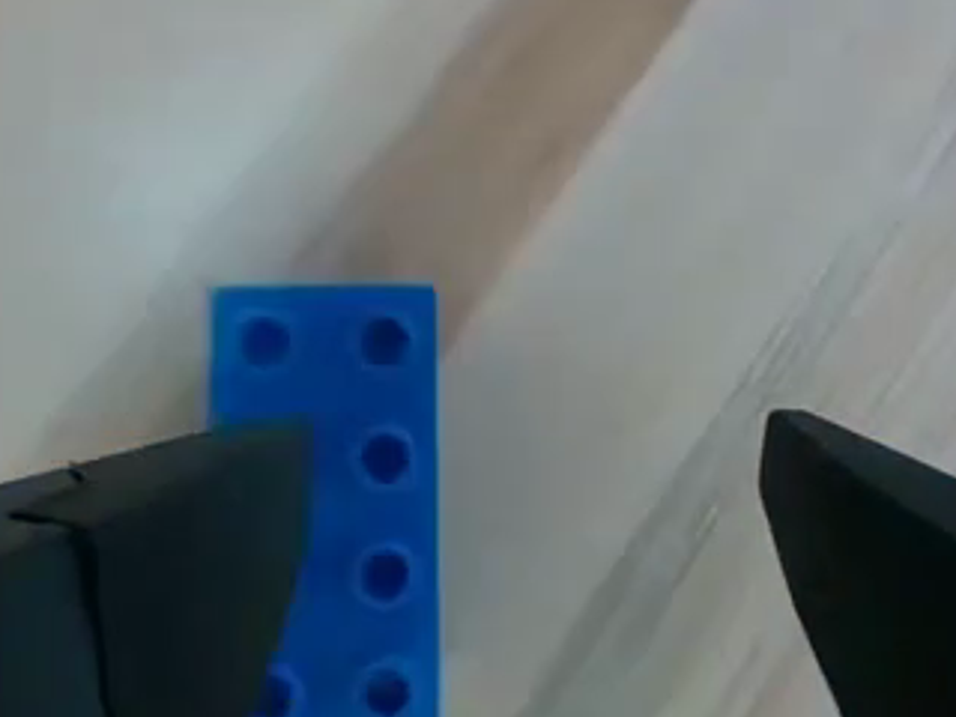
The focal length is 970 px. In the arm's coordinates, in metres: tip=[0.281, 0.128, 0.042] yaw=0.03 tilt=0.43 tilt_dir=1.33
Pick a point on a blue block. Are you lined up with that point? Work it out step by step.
Blue block: at (324, 345)
Where the gripper would land: (459, 421)
Gap right in the picture ~ -0.023 m
Gap up in the picture ~ 0.013 m
Picture right, in the arm's axes = (cos(yaw), sin(yaw)) = (cos(0.03), sin(0.03)) = (1.000, 0.030)
Picture up, in the arm's axes = (-sin(yaw), cos(yaw)) = (-0.030, 1.000)
Move = gap right * picture right + gap up * picture up = -0.023 * (1.000, 0.030) + 0.013 * (-0.030, 1.000) = (-0.023, 0.012) m
Goal = tip + move = (0.281, 0.128) + (-0.023, 0.012) = (0.258, 0.140) m
Distance to move = sqrt((-0.023)**2 + 0.012**2) = 0.026 m
Lined up (within 0.02 m)? 0.026 >= 0.02, so no
